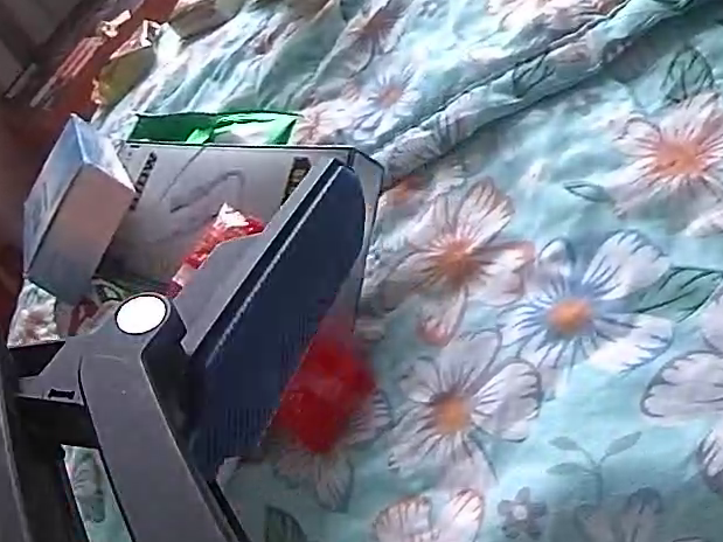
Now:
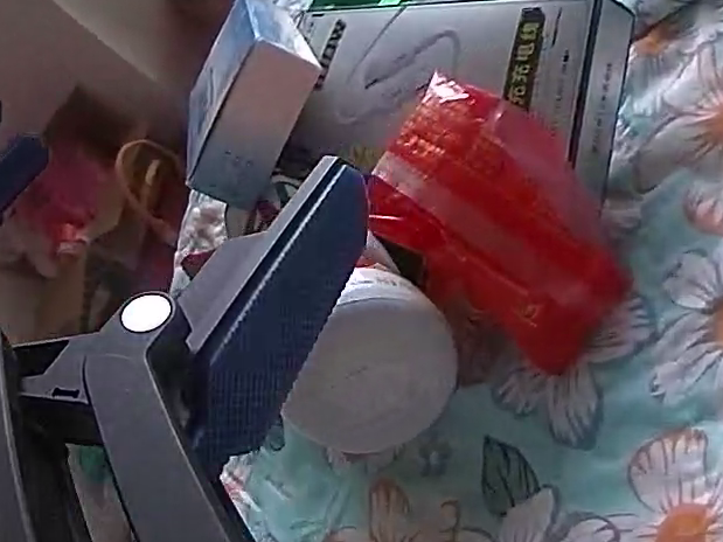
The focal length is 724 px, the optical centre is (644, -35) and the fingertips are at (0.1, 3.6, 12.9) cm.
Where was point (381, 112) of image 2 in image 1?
[181, 234]
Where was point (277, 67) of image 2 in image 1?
[99, 188]
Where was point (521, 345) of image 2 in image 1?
[292, 430]
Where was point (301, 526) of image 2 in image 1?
out of view
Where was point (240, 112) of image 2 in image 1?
[67, 224]
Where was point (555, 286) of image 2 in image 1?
[315, 382]
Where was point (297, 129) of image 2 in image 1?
[113, 242]
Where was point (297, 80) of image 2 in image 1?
[115, 201]
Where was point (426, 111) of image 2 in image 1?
[216, 234]
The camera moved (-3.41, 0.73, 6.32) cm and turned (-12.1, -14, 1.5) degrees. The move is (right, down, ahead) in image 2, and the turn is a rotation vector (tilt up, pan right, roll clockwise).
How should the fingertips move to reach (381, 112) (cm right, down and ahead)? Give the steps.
Match in image 1: (181, 234)
Lens distortion: too large to triangulate
Estimated depth ≈ 27.4 cm
Right of the camera ≈ -10.6 cm
Down from the camera ≈ 5.9 cm
Offset = (right, down, depth) - fingertips = (-10.6, 5.9, 27.4) - (0.1, 3.6, 12.9) = (-10.7, 2.3, 14.5) cm
Is that point where the fingertips would close? no
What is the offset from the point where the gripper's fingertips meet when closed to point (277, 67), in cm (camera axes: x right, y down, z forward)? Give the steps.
Match in image 1: (99, 188)
Lens distortion: too large to triangulate
Estimated depth ≈ 24.5 cm
Right of the camera ≈ -13.8 cm
Down from the camera ≈ 3.8 cm
Offset = (right, down, depth) - fingertips = (-13.8, 3.8, 24.5) - (0.1, 3.6, 12.9) = (-13.9, 0.2, 11.6) cm
Is that point where the fingertips would close? no
